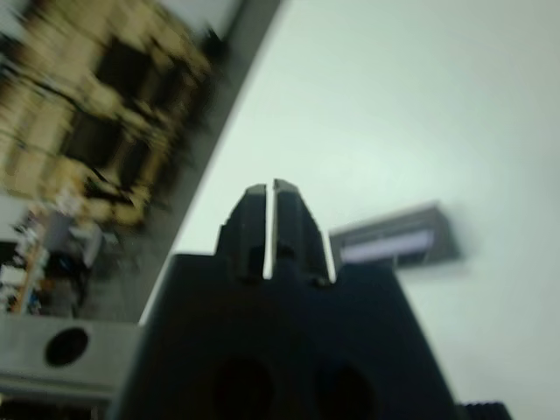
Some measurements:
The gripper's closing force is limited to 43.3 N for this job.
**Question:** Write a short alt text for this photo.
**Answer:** A dark robot gripper hovers over a white surface with a grey rectangular object on it, with a blurry room in the background.

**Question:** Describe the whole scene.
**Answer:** A dark two-fingered gripper points toward a smooth white surface, where a grey rectangular object with a pale strip in it lies. Beyond the edge of the surface, on the left, there is a grey floor with blurry tan and dark shapes and some clutter. The photo is tilted and out of focus.

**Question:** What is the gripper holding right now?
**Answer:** Nothing that can be seen.

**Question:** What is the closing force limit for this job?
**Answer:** The closing force limit is 43.3 N.

**Question:** What is the distance between the point @ <394, 241> and the spot at <405, 68>, measured point to point (cm)? Leave out the unit.
**Answer:** 22.8

**Question:** What's the depth to the spot at <134, 166> (cm)? Leave out the unit.
**Answer:** 199.8

